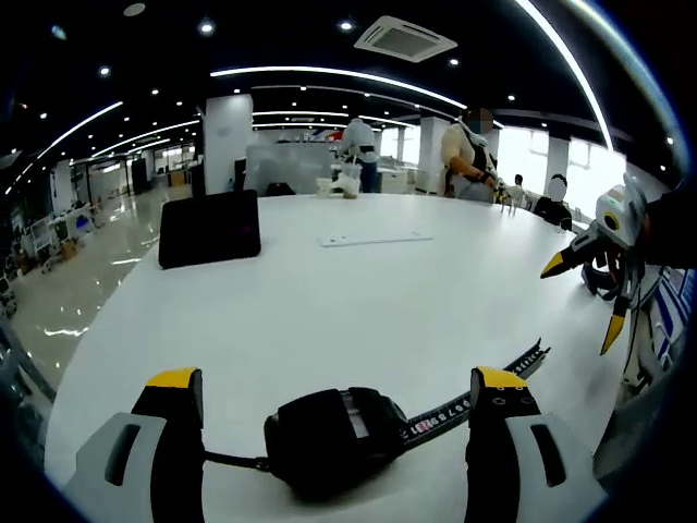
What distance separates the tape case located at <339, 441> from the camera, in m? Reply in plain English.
Maybe 0.08m.
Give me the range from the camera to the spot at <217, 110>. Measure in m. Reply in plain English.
About 3.83m.
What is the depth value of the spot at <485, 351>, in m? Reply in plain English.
The spot at <485, 351> sits about 0.24m away.
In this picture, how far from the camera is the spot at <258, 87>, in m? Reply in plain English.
It's about 3.75m away.
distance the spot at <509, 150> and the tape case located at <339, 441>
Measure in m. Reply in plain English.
About 6.54m, straight-line.
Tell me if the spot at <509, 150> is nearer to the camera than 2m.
No.
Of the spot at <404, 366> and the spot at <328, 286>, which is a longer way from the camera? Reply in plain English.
The spot at <328, 286>, it's more distant.
